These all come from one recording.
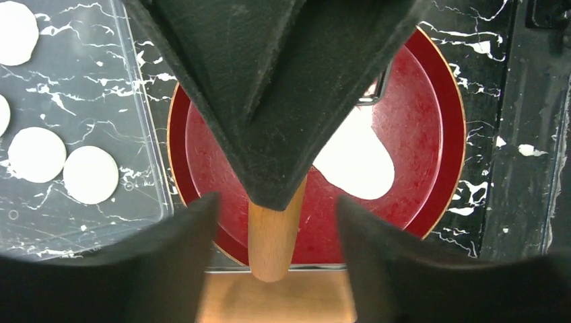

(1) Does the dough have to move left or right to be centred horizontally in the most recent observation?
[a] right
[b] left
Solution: [a]
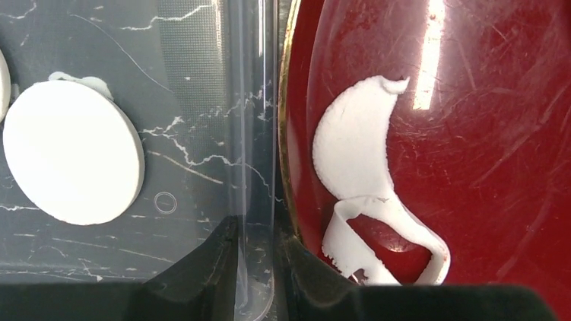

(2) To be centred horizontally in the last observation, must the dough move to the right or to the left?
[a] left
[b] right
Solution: [b]
